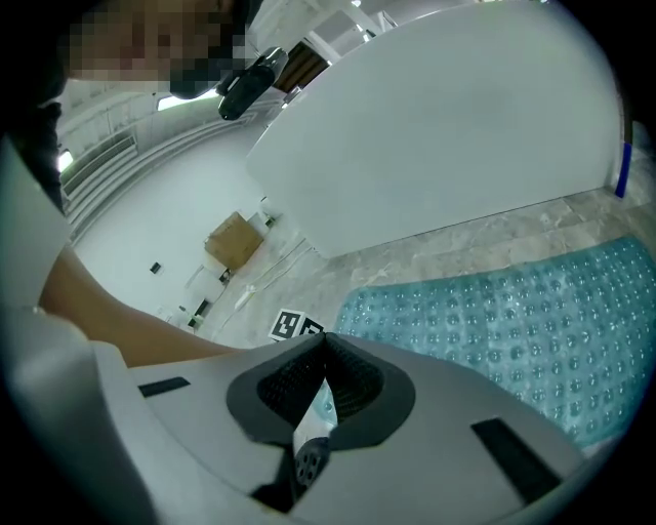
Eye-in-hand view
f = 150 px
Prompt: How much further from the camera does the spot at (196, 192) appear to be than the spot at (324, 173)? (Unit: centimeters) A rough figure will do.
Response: 185

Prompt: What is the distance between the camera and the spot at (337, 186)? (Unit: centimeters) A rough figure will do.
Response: 48

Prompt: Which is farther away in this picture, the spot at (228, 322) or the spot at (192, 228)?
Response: spot at (192, 228)

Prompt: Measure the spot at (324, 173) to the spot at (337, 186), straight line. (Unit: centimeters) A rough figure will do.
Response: 6

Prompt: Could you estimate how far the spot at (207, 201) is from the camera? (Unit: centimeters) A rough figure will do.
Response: 248

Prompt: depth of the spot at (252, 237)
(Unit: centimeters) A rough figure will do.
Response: 234

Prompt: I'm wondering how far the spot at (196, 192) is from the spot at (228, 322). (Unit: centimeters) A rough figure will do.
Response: 278

